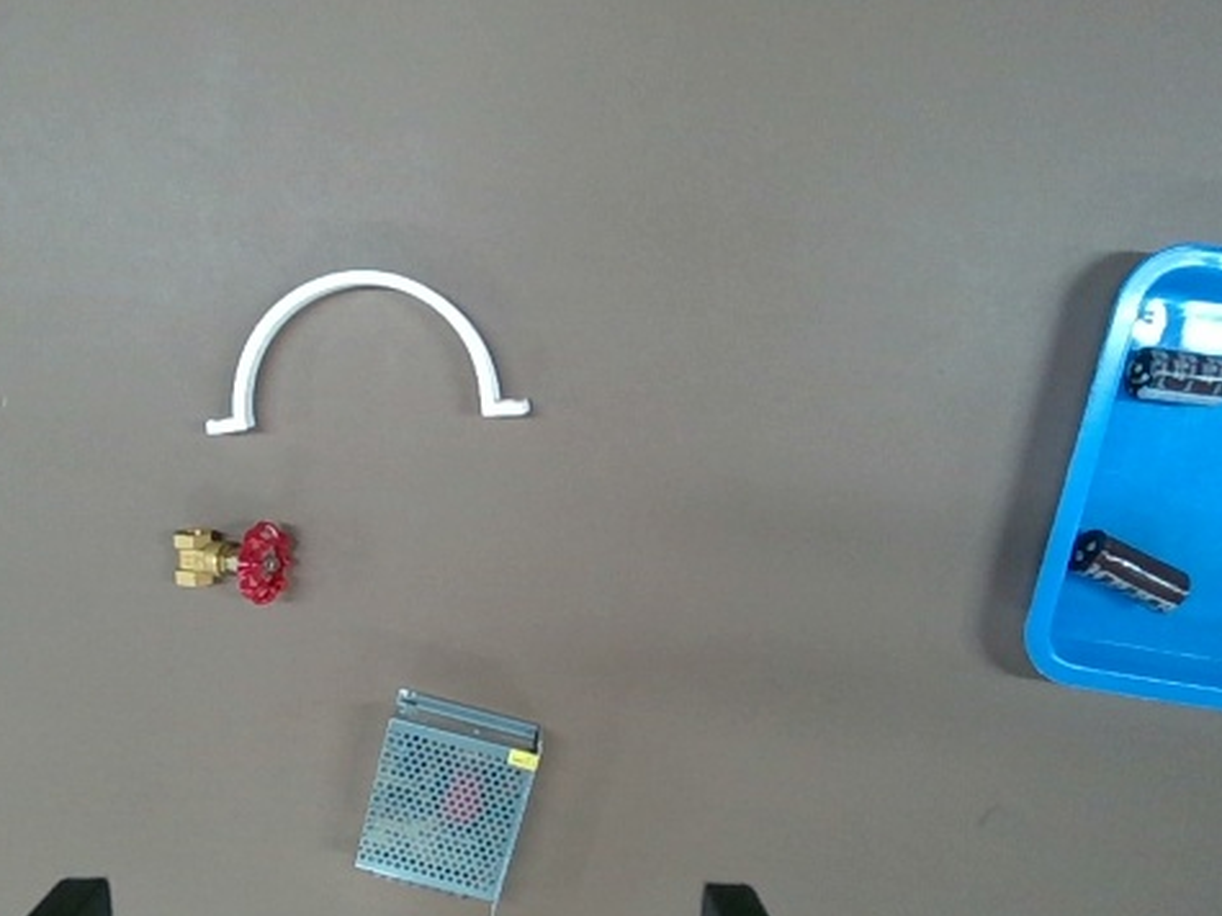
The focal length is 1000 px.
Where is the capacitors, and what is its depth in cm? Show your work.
Location: (1133, 569)
Edges: (1077, 546), (1184, 596)
Size in the image = √((1184 - 1077)² + (596 - 546)²) = 118 px
True size ≈ 6.8 cm
Distance from the camera = focal length × true size / size in the image = 1000 × 6.8 / 118 = 57.6 cm
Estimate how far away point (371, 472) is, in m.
0.642
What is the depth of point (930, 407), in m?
0.612
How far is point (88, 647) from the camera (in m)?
0.681
